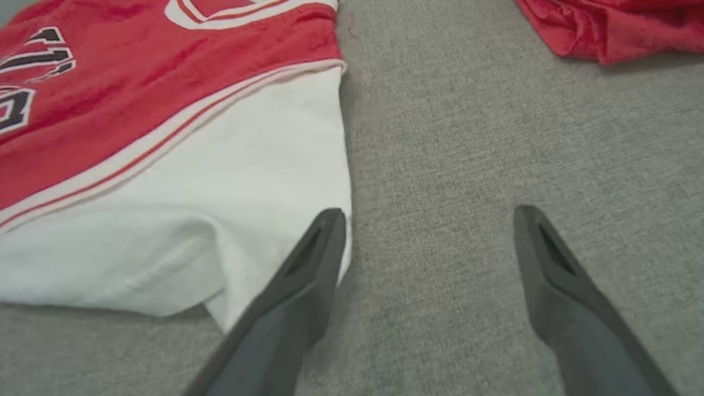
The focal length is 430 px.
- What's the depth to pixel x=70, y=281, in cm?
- I'd estimate 15.4 centimeters.
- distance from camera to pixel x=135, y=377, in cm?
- It's about 13.8 centimeters away.
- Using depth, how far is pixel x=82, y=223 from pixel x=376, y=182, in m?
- I'd say 0.101 meters.
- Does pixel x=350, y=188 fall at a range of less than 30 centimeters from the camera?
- yes
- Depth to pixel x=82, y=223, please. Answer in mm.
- 157 millimeters.
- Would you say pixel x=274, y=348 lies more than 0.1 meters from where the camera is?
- no
